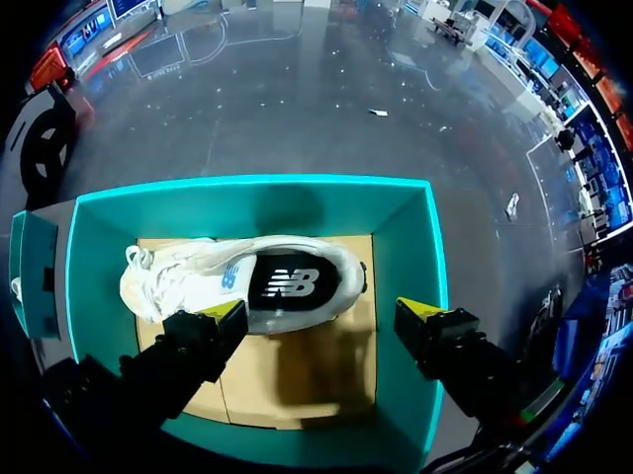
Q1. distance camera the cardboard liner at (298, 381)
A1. about 211 millimetres

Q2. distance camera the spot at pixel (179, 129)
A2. about 297 millimetres

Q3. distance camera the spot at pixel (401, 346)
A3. about 177 millimetres

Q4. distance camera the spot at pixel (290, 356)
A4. about 221 millimetres

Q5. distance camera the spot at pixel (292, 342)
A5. about 227 millimetres

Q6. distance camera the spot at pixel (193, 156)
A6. about 285 millimetres

